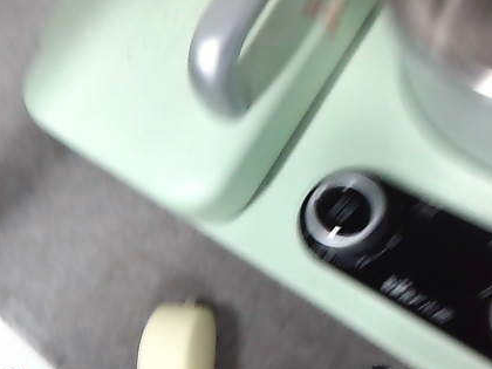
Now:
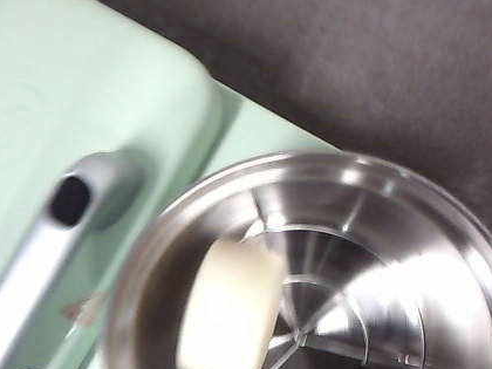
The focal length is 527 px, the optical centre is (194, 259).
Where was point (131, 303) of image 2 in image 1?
out of view
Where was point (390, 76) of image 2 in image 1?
out of view
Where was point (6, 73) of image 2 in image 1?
out of view
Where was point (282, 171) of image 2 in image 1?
out of view
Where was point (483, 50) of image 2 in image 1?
out of view
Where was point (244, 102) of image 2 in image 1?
out of view
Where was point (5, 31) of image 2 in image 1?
out of view
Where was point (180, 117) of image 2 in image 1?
out of view
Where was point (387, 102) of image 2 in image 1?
out of view
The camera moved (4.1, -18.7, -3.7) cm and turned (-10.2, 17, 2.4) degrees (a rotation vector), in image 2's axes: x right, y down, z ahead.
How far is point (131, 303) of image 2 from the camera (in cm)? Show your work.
Match in image 1: out of view, so can't triangulate
Estimated depth ≈ 20.1 cm
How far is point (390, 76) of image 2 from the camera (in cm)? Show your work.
Match in image 1: out of view, so can't triangulate
Estimated depth ≈ 31.8 cm
